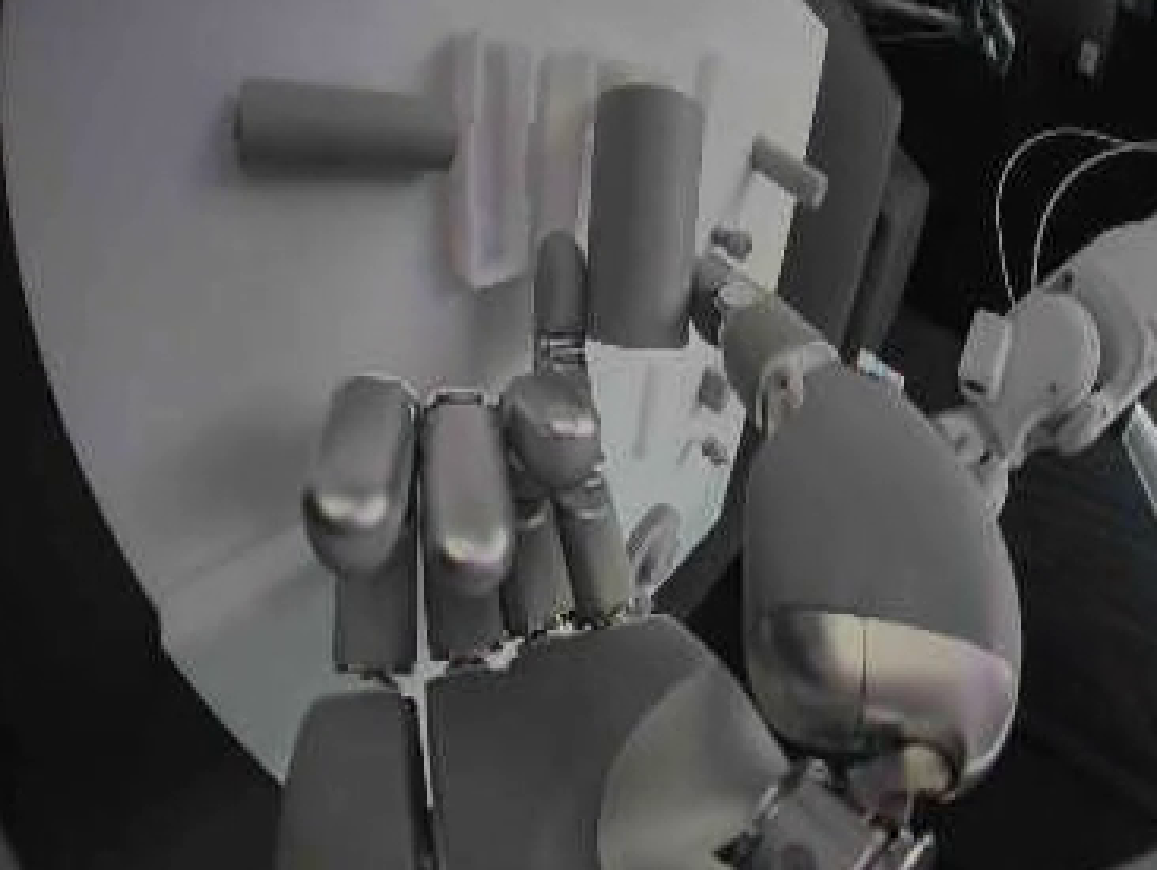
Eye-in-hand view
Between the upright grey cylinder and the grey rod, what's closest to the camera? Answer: Weighing the upright grey cylinder against the grey rod for camera distance, the nearer is the grey rod.
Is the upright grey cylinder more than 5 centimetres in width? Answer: No.
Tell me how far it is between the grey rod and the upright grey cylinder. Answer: The segment joining the grey rod and the upright grey cylinder has a length of 8.0 centimetres.
